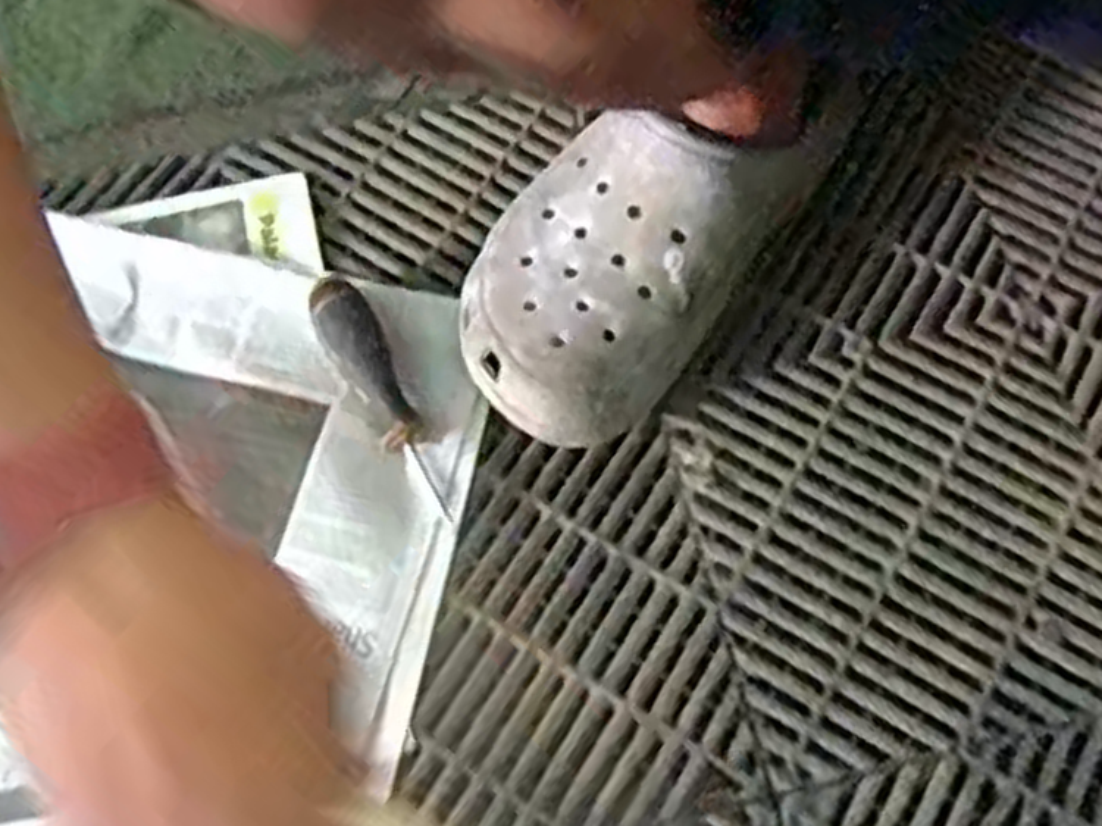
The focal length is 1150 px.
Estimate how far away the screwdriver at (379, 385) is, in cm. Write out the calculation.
Edge pixels: (316, 282), (452, 522)
True size across the line of sight ≈ 13.8 cm
Size in pixels = sqrt((452 - 316)^2 + (522 - 282)^2) = 276 px
Distance from the camera = focal length * true size / size in pixels = 1150 * 13.8 / 276 = 57.5 cm
